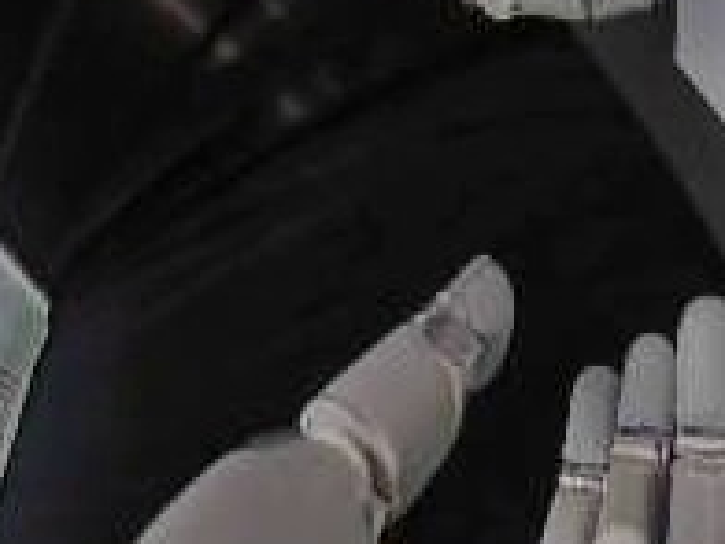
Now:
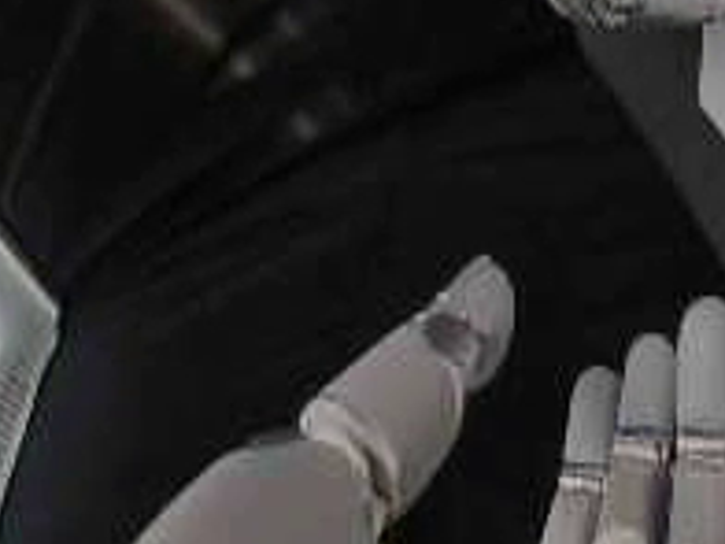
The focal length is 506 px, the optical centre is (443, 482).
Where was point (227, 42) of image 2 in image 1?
[210, 26]
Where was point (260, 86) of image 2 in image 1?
[245, 69]
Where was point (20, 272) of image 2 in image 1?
[8, 265]
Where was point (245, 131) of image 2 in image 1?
[231, 115]
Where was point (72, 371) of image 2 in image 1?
[63, 364]
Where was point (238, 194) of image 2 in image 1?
[225, 179]
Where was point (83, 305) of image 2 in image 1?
[72, 297]
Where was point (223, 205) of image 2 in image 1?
[211, 191]
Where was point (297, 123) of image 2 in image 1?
[284, 105]
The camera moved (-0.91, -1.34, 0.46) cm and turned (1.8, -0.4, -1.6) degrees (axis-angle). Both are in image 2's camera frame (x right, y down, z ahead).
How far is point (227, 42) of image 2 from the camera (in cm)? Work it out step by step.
In image 1: (210, 26)
Lens distortion: too large to triangulate
Depth by eye ≈ 113.5 cm
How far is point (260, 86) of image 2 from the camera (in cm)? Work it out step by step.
In image 1: (245, 69)
Lens distortion: too large to triangulate
Depth by eye ≈ 125.7 cm
